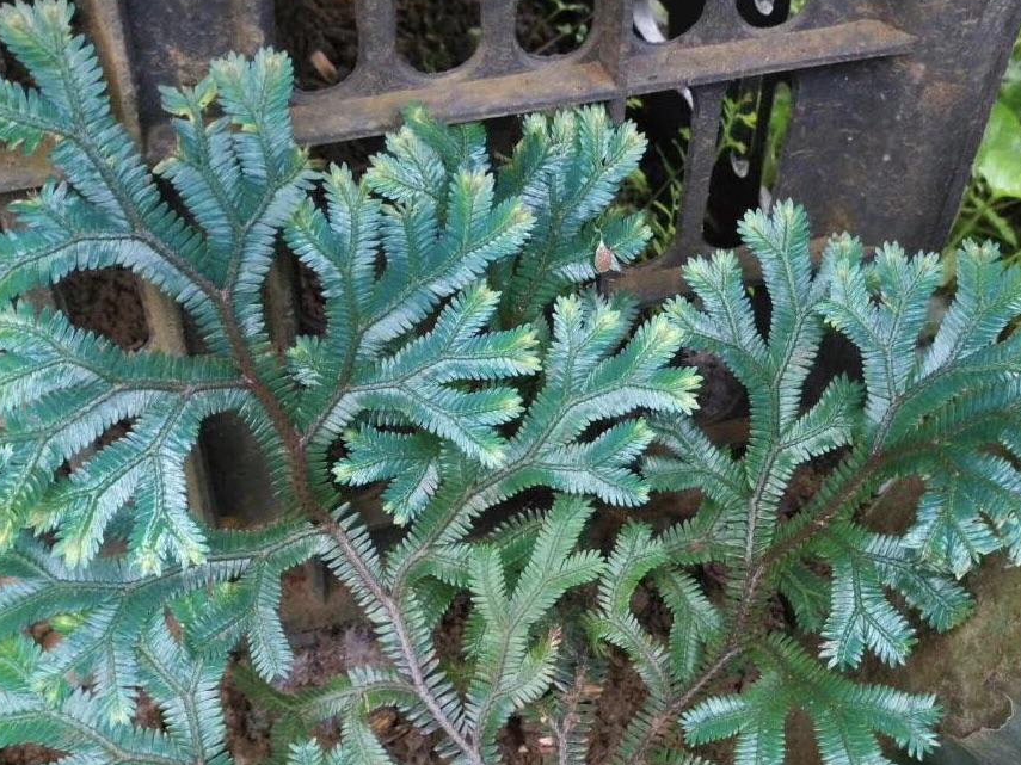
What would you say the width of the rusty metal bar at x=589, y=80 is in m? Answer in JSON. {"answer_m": 0.012}
